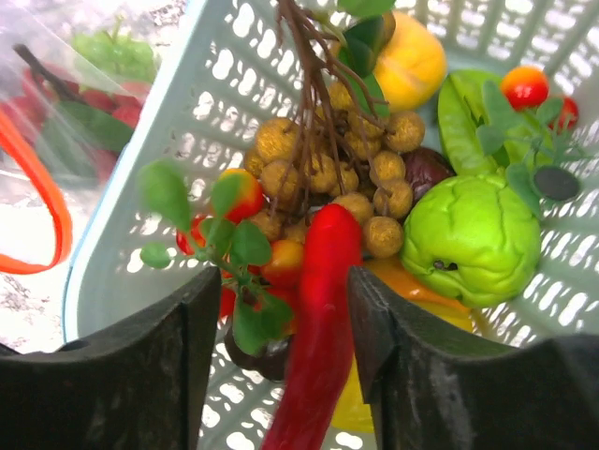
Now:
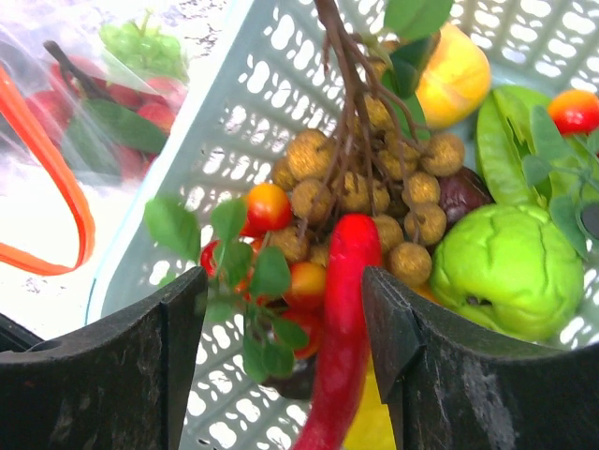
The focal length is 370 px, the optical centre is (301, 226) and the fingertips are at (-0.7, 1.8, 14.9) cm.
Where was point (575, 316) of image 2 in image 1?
[535, 273]
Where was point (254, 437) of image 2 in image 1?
[238, 417]
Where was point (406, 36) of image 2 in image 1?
[358, 14]
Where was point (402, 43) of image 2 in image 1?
[355, 22]
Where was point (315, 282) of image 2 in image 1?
[291, 260]
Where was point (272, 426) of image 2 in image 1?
[257, 407]
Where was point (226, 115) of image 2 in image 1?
[194, 101]
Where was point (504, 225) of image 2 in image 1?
[463, 191]
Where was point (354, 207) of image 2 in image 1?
[323, 186]
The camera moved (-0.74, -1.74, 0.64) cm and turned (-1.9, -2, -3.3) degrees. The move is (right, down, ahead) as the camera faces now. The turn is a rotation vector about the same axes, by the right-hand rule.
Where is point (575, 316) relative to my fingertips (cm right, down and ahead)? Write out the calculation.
Same point in image 1: (535, 273)
Lens distortion: small
Corrected for the turn = (535, 273) rotated by (1.9, 2, 3.3) degrees = (550, 276)
Shift in y = 276 − 316 = -40 px
Pixels from centre = 276 − 226 = 50 px
Depth = (focal length × move down − pixels from centre × move ahead) / shift = (370 × (-1.74) − 50 × 0.64) / (-40) = (-643.8 − 32) / (-40) = -675.8 / (-40) = 16.9 cm
Right of the camera ≈ 12.7 cm
Down from the camera ≈ 4.2 cm
From the fingertips = (right, down, depth) − fingertips = (12.7, 4.2, 16.9) − (-0.7, 1.8, 14.9) = (13.4, 2.4, 2.0) cm
Between the fingers? no
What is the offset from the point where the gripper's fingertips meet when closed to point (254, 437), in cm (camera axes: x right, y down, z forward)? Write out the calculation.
Same point in image 1: (238, 417)
Lens distortion: small
Corrected for the turn = (238, 417) rotated by (1.9, 2, 3.3) degrees = (242, 397)
Shift in y = 397 − 437 = -40 px
Pixels from centre = 397 − 226 = 171 px
Depth = (focal length × move down − pixels from centre × move ahead) / shift = (370 × (-1.74) − 171 × 0.64) / (-40) = (-643.8 − 109.44) / (-40) = -753.24 / (-40) = 18.8 cm
Right of the camera = (x − centre x) × depth / focal length = (254 − 301) × 18.8 / 370 = -2.4 cm
Down from the camera = (y − centre y) × depth / focal length = (437 − 226) × 18.8 / 370 = 10.7 cm
From the fingertips = (right, down, depth) − fingertips = (-2.4, 10.7, 18.8) − (-0.7, 1.8, 14.9) = (-1.7, 8.9, 3.9) cm
Between the fingers? no
